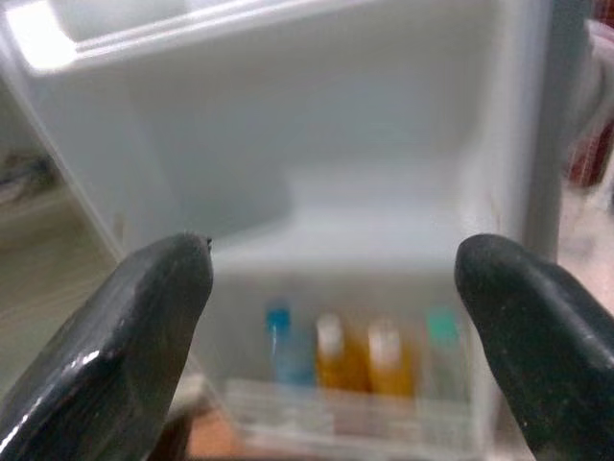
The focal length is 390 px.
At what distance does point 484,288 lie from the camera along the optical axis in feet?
0.284

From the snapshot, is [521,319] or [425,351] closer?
[521,319]

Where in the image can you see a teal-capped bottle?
(441, 336)

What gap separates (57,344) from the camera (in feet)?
0.192

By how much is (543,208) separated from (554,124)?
55mm

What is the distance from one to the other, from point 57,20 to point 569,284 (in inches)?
13.73

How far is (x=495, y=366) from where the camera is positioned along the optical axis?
0.083 meters

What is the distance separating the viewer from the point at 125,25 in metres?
0.284

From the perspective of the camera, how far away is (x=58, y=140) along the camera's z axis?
11.71 inches

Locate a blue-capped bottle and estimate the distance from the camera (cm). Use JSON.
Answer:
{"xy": [279, 346], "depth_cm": 45.2}

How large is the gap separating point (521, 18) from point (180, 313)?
0.211 meters

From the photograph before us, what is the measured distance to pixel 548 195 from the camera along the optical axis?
9.43 inches

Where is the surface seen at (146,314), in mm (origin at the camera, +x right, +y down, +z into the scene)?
(-27, 15, 65)

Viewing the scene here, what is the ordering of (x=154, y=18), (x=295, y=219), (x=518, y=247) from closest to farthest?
(x=518, y=247), (x=154, y=18), (x=295, y=219)

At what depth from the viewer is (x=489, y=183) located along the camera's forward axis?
11.59 inches

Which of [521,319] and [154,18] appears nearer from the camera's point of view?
[521,319]

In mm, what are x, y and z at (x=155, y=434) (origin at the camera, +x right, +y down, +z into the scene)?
(-29, 39, 72)

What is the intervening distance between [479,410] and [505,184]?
280 millimetres

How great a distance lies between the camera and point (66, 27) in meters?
0.283
